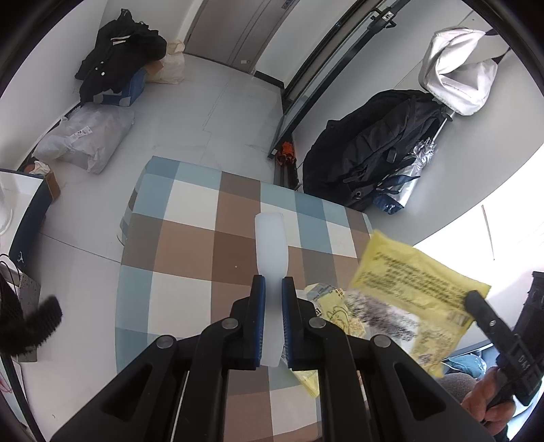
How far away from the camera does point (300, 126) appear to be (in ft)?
3.676

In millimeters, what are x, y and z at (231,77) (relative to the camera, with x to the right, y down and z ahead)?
(-371, -1443, 1536)

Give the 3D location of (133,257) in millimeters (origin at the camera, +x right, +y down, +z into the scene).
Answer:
(-141, 26, 180)

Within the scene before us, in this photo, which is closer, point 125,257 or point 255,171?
point 125,257

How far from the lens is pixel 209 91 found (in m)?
1.210

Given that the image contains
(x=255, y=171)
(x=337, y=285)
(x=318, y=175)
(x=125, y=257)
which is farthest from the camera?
(x=255, y=171)

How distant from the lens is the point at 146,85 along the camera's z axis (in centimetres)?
93.2

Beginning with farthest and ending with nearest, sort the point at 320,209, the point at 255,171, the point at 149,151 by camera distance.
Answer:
the point at 255,171 → the point at 149,151 → the point at 320,209

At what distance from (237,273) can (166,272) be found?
0.081 metres

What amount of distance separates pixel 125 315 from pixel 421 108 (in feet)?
2.096

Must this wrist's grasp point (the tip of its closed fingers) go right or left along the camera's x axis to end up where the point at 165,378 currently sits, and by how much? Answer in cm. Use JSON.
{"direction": "left", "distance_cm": 3.2}

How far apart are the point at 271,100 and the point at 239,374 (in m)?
1.947

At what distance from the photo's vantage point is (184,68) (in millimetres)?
1017

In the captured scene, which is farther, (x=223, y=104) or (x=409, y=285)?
(x=223, y=104)

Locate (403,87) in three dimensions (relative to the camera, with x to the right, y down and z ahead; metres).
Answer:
(0.444, -0.482, 0.469)

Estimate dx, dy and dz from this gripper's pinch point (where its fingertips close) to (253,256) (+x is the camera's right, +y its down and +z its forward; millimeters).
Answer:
(-22, -5, 126)

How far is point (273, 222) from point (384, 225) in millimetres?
481

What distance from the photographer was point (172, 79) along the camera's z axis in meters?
1.019

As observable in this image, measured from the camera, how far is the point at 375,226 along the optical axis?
1.752ft

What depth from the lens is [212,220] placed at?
0.822ft

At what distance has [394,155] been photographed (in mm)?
410

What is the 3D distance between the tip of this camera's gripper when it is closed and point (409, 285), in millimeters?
108

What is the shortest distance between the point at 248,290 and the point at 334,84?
1.095 metres

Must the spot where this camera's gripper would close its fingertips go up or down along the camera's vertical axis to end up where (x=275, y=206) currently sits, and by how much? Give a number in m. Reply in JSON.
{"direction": "up", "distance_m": 0.073}

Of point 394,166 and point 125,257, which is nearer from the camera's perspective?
point 125,257

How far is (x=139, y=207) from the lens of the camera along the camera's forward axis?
8.12 inches
